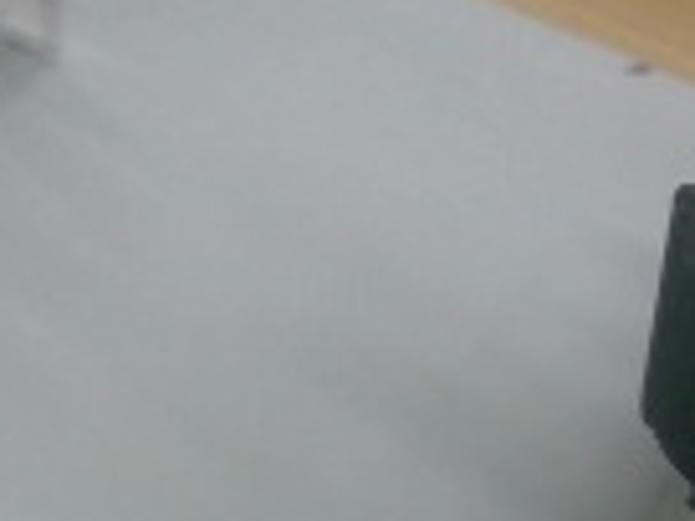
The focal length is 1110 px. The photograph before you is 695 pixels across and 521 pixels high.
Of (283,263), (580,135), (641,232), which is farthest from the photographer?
(580,135)

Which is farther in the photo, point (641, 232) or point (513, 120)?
point (513, 120)

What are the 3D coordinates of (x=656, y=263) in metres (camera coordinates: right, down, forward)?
(0.076, 0.001, 0.290)

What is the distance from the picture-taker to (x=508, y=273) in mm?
283

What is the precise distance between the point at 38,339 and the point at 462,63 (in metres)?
0.153

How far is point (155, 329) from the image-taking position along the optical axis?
0.259 m

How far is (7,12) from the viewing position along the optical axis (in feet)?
1.046

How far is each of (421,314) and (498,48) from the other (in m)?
0.106

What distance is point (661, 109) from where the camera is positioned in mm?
329

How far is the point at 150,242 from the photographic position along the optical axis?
27.6 centimetres

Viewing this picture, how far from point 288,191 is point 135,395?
74mm

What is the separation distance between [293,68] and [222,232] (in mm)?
67

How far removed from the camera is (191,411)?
0.246 metres

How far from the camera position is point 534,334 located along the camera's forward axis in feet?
0.890

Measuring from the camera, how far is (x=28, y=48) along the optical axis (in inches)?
12.33

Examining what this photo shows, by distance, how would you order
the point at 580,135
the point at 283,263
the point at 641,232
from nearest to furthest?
the point at 283,263 < the point at 641,232 < the point at 580,135

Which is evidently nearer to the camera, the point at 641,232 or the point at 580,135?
the point at 641,232

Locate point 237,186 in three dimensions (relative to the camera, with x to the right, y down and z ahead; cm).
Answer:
(-2.9, -1.9, 29.1)

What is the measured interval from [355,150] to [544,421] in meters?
0.092

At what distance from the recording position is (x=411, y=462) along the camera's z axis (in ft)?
0.802

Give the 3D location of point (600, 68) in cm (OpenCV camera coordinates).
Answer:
(7.2, -5.6, 33.7)

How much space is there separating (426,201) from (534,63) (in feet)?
0.223

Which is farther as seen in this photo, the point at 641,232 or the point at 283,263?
the point at 641,232
